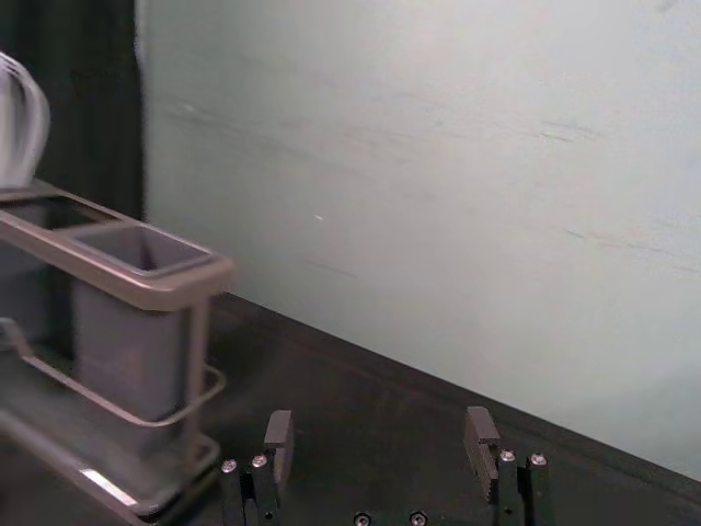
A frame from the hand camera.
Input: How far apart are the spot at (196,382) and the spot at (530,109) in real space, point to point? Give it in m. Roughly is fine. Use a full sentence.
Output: The segment joining the spot at (196,382) and the spot at (530,109) has a length of 0.59 meters.
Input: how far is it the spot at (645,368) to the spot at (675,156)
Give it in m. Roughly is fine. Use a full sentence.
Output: The spot at (645,368) and the spot at (675,156) sit about 0.32 meters from each other.
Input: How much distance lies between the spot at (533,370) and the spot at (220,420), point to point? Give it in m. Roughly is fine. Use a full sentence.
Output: The vector from the spot at (533,370) to the spot at (220,420) has a length of 0.56 meters.
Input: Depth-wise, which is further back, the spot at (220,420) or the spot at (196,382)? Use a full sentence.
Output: Of the pair the spot at (220,420) and the spot at (196,382), the one farther out is the spot at (220,420).
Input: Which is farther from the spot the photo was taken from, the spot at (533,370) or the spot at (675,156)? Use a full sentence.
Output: Of the spot at (533,370) and the spot at (675,156), the more remote from the camera is the spot at (533,370).
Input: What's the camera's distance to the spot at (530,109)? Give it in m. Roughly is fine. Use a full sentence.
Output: In this image, the depth of the spot at (530,109) is roughly 0.63 meters.
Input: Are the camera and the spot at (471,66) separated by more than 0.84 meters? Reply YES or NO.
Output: NO.
